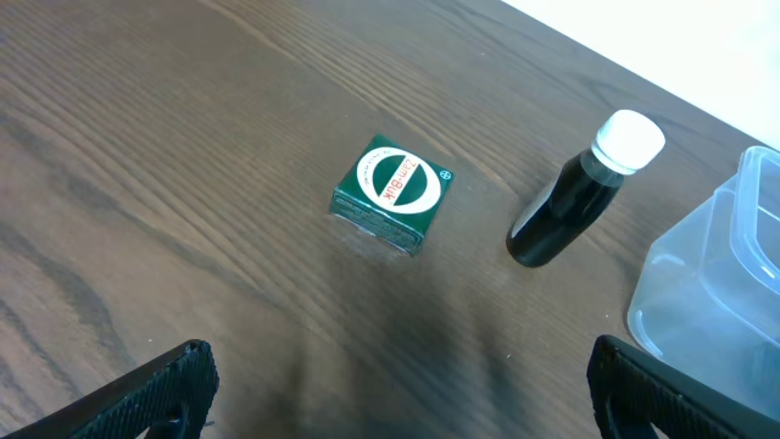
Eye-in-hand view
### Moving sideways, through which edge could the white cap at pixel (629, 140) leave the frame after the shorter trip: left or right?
right

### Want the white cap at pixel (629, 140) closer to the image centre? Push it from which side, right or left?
right

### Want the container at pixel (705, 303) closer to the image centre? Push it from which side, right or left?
right

